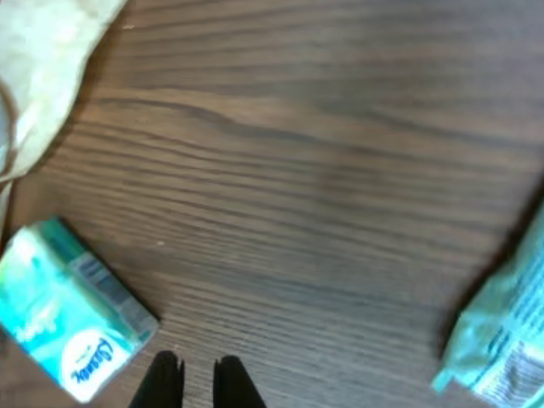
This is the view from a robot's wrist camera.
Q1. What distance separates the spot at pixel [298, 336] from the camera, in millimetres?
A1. 212mm

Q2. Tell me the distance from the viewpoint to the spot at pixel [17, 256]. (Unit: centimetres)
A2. 21.1cm

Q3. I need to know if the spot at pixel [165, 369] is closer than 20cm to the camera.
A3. Yes

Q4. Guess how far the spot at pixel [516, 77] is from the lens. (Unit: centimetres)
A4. 17.1cm

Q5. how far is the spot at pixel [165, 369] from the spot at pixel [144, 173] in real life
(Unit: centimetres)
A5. 14.2cm

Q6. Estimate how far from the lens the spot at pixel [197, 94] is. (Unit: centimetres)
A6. 20.0cm

